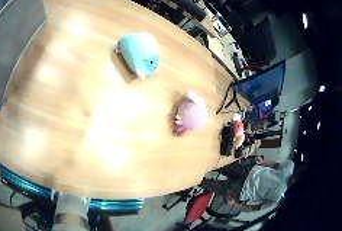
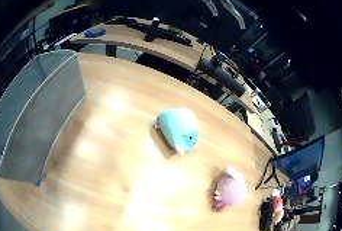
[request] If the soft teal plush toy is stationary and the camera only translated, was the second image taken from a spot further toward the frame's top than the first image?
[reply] Yes
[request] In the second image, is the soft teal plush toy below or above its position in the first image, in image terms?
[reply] Below
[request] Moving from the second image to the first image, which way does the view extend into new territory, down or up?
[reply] Down
